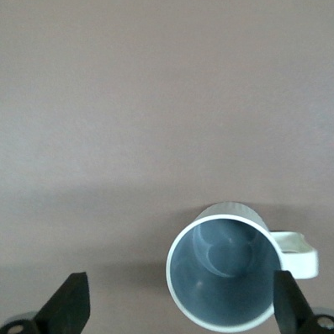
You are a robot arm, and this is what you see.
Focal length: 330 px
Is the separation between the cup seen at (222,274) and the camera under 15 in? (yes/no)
Yes

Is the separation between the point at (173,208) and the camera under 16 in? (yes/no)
Yes

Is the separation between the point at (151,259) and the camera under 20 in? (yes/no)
Yes

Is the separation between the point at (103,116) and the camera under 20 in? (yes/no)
Yes

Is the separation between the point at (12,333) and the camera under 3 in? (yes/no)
No

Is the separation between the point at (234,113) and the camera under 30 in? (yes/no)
Yes

